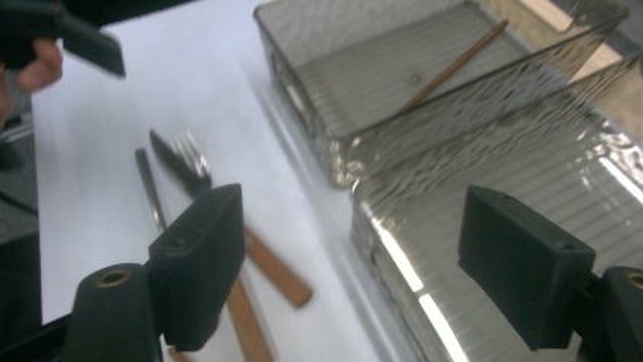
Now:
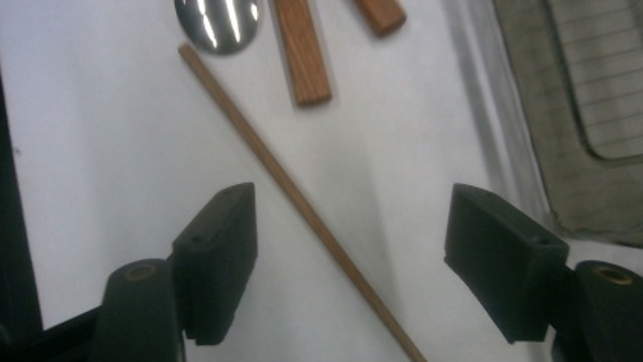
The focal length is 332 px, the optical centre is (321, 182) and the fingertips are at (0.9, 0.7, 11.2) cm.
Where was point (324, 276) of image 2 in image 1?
out of view
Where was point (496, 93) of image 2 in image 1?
[385, 325]
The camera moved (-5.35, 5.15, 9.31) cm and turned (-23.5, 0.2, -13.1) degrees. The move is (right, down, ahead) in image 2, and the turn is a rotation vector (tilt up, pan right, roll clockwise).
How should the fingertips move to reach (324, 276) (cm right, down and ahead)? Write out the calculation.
Same point in image 1: out of view, so can't triangulate
Depth by eye ≈ 15.2 cm
Right of the camera = (x - centre x) × depth / focal length = (324 - 321) × 15.2 / 332 = 0.1 cm
Down from the camera = (y - centre y) × depth / focal length = (276 - 182) × 15.2 / 332 = 4.3 cm
Offset = (right, down, depth) - fingertips = (0.1, 4.3, 15.2) - (0.9, 0.7, 11.2) = (-0.8, 3.6, 4.0) cm
Would closing now pinch that exact spot? no
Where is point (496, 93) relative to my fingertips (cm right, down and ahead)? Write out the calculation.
Same point in image 1: (385, 325)
Lens distortion: small
Without the rotation = (385, 325) rotated by (23.5, -0.2, 13.1) degrees = (362, 191)
Shift in x = 362 - 496 = -134 px
Pixels from centre = 362 - 321 = 41 px
Depth = (focal length × move right - pixels from centre × move ahead) / shift = (332 × (-5.35) - 41 × 9.31) / (-134) = (-1776.2 - 381.71) / (-134) = -2157.91 / (-134) = 16.1 cm
Right of the camera = (x - centre x) × depth / focal length = (496 - 321) × 16.1 / 332 = 8.5 cm
Down from the camera = (y - centre y) × depth / focal length = (93 - 182) × 16.1 / 332 = -4.3 cm
Offset = (right, down, depth) - fingertips = (8.5, -4.3, 16.1) - (0.9, 0.7, 11.2) = (7.6, -5.0, 4.9) cm
Would closing now pinch that exact spot? no
